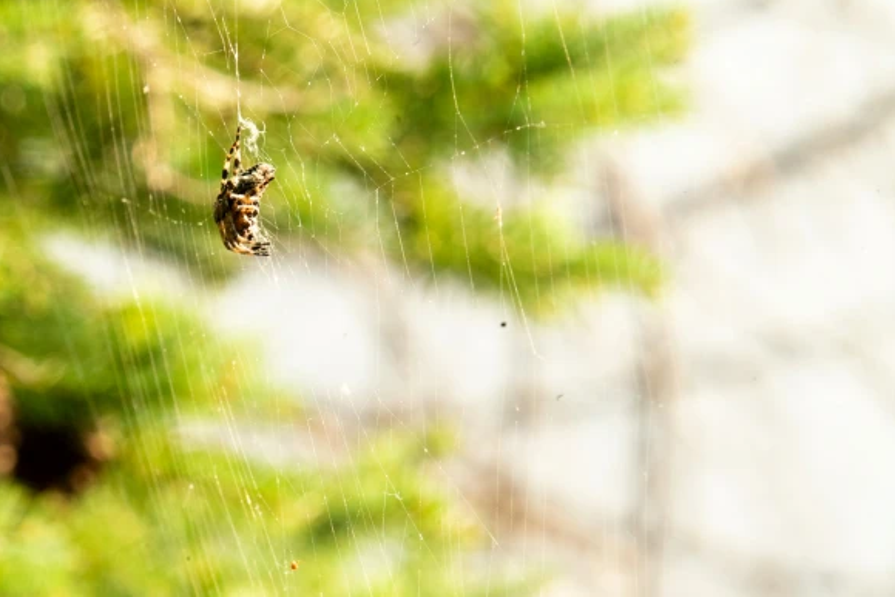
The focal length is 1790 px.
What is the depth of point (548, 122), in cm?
29.7
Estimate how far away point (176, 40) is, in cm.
30.0
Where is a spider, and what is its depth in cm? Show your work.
Pixel: (243, 202)
Edge pixels: (238, 125), (246, 255)
Apparent size = sqrt((246 - 238)**2 + (255 - 125)**2) = 130 px
Actual size ~ 2.0 cm
Depth = focal length * actual size / apparent size = 1790 * 2.0 / 130 = 27.5 cm
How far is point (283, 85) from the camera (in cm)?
30.8
